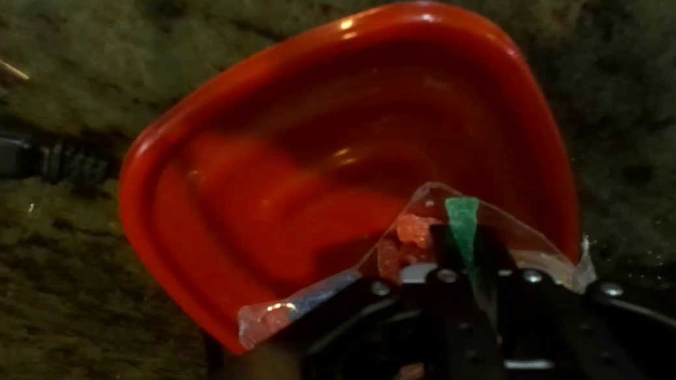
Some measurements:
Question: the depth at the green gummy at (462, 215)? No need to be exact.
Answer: Approximately 6 inches.

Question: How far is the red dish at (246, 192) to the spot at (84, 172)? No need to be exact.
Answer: Roughly 2 inches in a straight line.

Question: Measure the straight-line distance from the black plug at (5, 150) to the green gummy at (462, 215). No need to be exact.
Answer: I get 6 inches.

